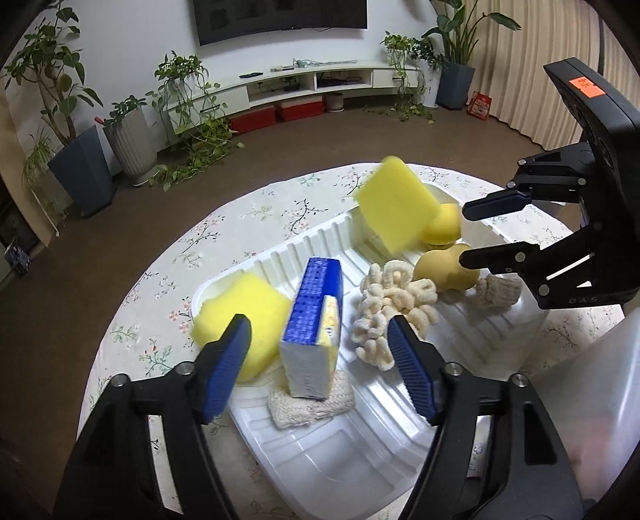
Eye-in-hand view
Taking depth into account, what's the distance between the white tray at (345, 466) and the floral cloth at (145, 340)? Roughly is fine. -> Around 19cm
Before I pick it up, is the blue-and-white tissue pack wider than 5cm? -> No
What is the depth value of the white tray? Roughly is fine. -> Around 11cm
